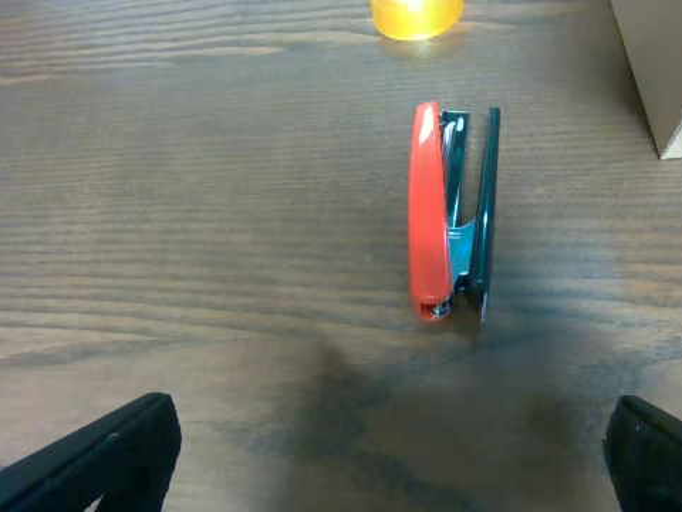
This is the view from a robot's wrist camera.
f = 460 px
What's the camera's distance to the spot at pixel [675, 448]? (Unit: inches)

~2.7 inches

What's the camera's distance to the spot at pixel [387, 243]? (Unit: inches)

~8.0 inches

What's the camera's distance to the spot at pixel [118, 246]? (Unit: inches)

~9.4 inches

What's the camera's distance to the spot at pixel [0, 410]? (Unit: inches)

~8.2 inches

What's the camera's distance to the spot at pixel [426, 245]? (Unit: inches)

~6.7 inches

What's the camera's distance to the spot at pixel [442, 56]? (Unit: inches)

~9.8 inches

